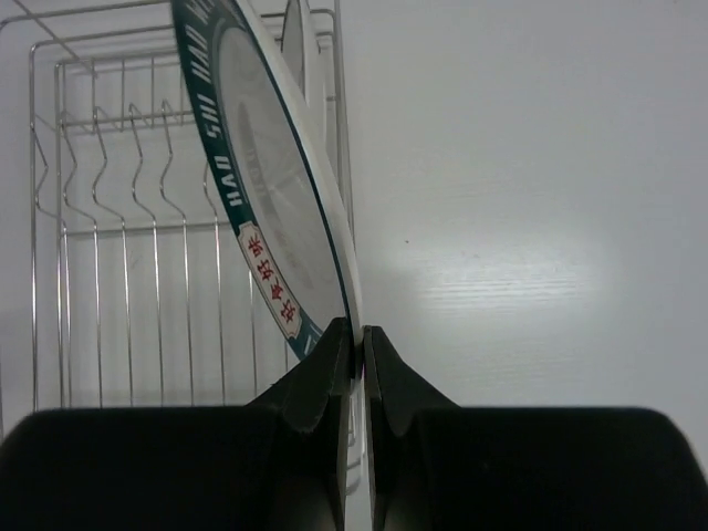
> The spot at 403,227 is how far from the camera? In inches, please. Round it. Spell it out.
sixteen inches
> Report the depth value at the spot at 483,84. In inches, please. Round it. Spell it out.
sixteen inches
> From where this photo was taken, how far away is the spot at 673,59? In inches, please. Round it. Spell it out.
sixteen inches
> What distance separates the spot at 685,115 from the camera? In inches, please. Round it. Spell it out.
sixteen inches
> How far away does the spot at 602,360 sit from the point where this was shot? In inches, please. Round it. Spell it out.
fifteen inches
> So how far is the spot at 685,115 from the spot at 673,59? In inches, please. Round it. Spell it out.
two inches
